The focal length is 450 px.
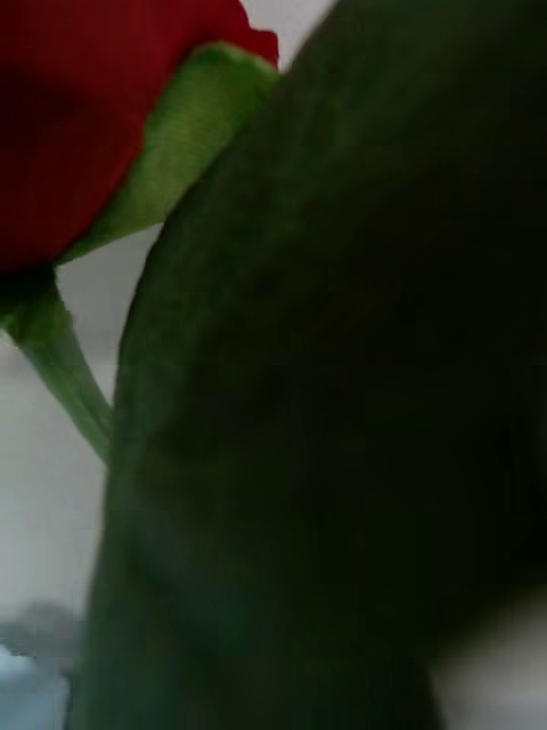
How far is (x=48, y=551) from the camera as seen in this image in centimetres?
9.4

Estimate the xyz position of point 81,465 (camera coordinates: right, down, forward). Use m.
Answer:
(-0.037, 0.020, 0.089)

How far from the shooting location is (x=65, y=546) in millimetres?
94

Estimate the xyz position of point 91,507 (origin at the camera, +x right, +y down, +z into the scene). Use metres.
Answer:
(-0.036, 0.029, 0.091)

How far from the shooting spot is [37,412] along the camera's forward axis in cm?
8.6

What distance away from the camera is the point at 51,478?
3.52 inches

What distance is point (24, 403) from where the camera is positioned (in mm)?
86

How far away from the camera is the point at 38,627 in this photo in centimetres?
10.0

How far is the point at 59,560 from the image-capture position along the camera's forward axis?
0.095 metres

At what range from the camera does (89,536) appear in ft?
0.306

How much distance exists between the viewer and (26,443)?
3.44 inches
